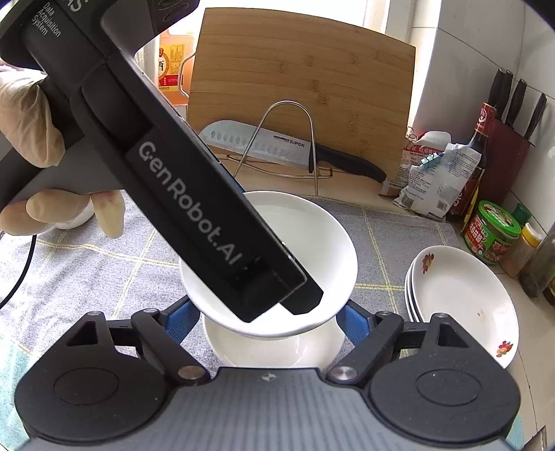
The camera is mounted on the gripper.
Question: How far does the camera sit from the desk at pixel (x=87, y=271)?
Answer: approx. 250 mm

Question: Which one is deeper in the image, pixel (x=411, y=217) or pixel (x=171, y=274)?
Answer: pixel (x=411, y=217)

Question: Pick the farther one: pixel (x=411, y=258) or pixel (x=412, y=116).
Answer: pixel (x=412, y=116)

Question: how far away is pixel (x=237, y=198) from the camera in this shot
Answer: approx. 53 mm

Question: I'd like to know how much farther pixel (x=211, y=49) is than pixel (x=327, y=220) from where the camera is.
Answer: approx. 145 mm

